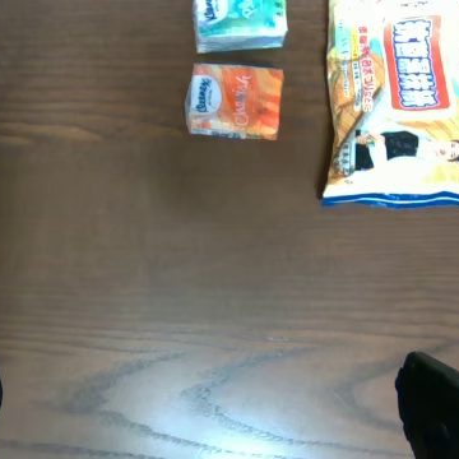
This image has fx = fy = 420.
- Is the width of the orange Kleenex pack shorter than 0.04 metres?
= nope
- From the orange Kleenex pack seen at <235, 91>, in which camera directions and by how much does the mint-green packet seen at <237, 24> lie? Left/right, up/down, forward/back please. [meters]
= right 0.003, up 0.055 and forward 0.004
